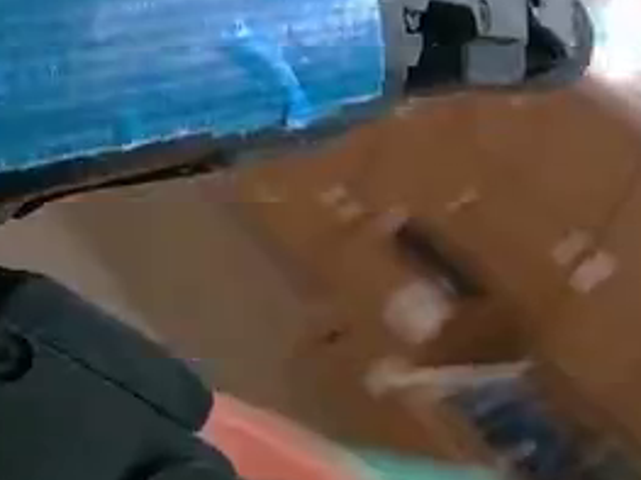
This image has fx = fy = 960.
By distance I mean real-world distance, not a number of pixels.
Give me the direct distance from the spot at x=357, y=434 to the spot at x=569, y=257. Tell me briefly.
Best guess: 1.8 ft.
Say which is more distant from the camera: the spot at x=634, y=35 or the spot at x=293, y=274. Tell me briefly.
My answer is the spot at x=293, y=274.
How far into the scene is the spot at x=203, y=237, counting from the camera? Tell me briefly.
7.8 ft, roughly.
